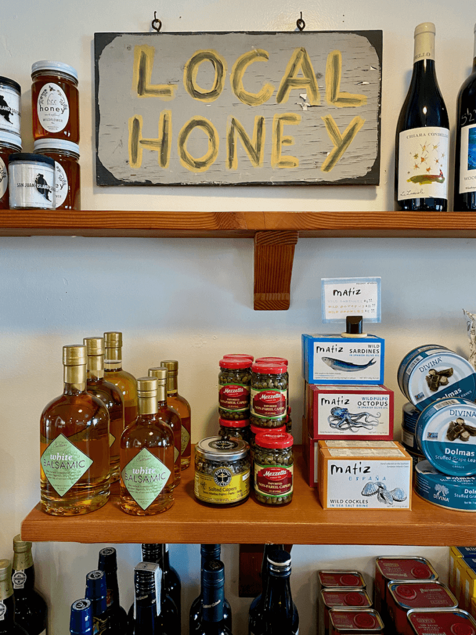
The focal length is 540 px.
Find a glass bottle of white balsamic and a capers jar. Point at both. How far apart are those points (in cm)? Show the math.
Glass bottle of white balsamic: at (74, 444), depth ≈ 72.6 cm
Capers jar: at (273, 468), depth ≈ 74.5 cm
Difference across the image ≈ 27.0 cm
Depth difference = 74.5 - 72.6 = 1.9 cm
Total distance = √(difference across the image² + depth difference²) = √(27.0² + 1.9²) = 27.1 cm
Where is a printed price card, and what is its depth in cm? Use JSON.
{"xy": [351, 298], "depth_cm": 82.0}
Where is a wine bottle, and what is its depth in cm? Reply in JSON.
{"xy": [423, 134], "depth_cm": 78.3}
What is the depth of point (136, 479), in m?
0.722
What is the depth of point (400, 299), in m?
0.933
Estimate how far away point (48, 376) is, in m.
0.939
